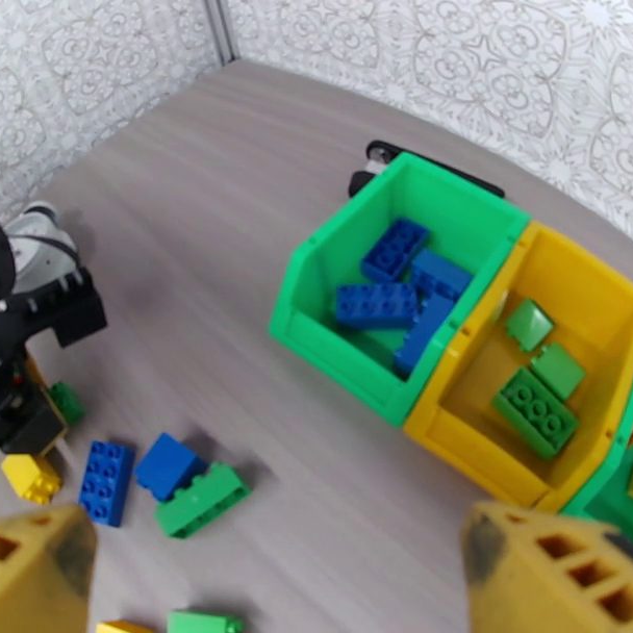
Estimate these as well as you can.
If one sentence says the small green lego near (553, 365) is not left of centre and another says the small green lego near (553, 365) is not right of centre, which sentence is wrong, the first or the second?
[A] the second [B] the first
[A] the second
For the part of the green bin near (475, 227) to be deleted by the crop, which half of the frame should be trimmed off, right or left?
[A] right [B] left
[A] right
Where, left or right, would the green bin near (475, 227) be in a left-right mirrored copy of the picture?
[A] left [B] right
[A] left
